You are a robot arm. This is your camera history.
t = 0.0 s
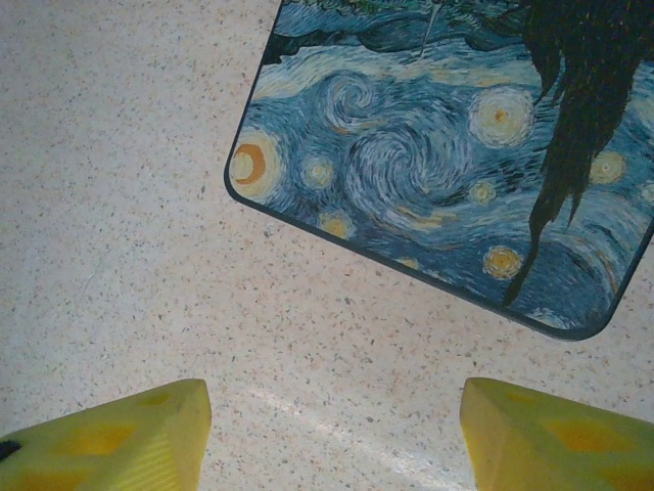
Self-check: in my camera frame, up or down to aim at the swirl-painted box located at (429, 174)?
up
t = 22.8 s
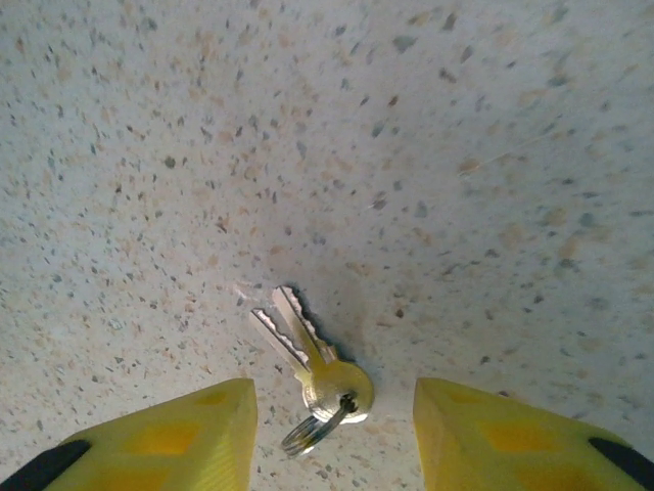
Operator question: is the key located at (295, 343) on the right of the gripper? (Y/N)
N
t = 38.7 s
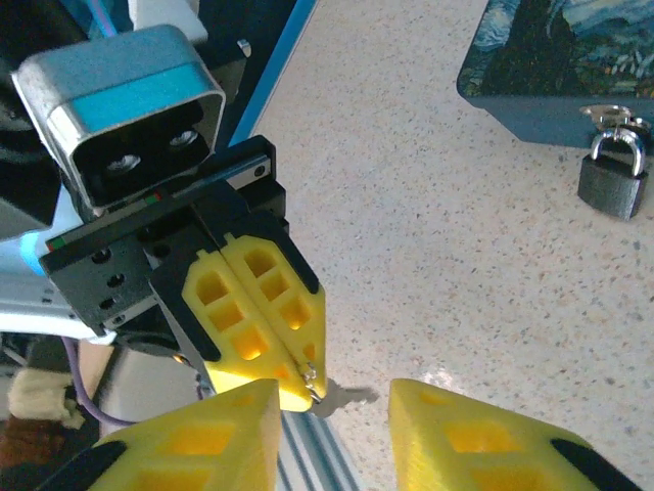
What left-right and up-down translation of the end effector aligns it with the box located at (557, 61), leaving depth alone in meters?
right by 0.11 / up by 0.07
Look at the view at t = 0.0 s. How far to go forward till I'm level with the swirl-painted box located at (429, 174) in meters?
0.09
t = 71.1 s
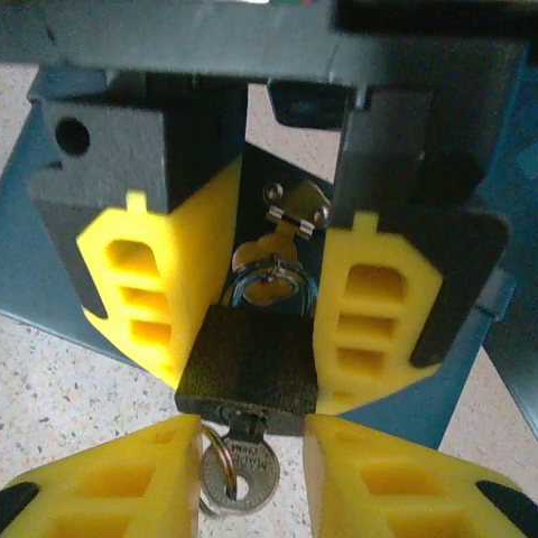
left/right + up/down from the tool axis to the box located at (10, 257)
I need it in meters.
left by 0.07 / up by 0.02
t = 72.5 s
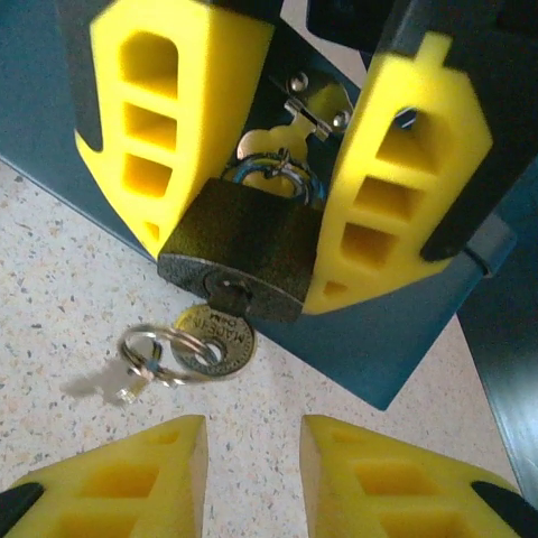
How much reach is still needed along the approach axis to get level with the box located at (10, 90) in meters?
0.06
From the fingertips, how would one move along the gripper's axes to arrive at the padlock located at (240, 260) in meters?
left by 0.00 / up by 0.04 / forward by 0.01
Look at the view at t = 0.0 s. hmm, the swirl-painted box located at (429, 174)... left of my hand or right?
right
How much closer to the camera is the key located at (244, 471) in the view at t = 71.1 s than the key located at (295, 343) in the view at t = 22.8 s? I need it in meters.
0.02
